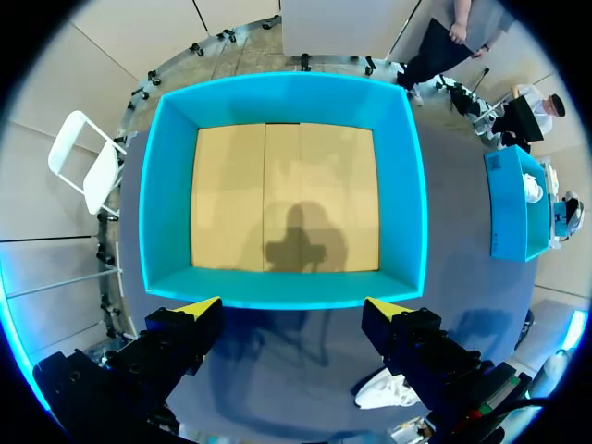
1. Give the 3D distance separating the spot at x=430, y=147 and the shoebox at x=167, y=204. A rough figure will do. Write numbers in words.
Fifty-four centimetres
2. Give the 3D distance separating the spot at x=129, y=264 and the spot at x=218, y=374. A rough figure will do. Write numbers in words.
Thirty-four centimetres
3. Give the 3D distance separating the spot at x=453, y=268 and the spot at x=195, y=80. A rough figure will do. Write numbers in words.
Two hundred centimetres
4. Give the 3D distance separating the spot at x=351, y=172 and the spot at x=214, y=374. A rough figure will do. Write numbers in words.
Fifty-five centimetres
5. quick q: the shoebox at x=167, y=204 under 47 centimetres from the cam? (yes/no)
Yes
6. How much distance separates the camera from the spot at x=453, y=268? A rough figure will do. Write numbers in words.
Thirty-five centimetres
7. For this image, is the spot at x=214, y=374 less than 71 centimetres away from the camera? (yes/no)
Yes
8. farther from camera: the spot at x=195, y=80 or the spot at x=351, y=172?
The spot at x=195, y=80
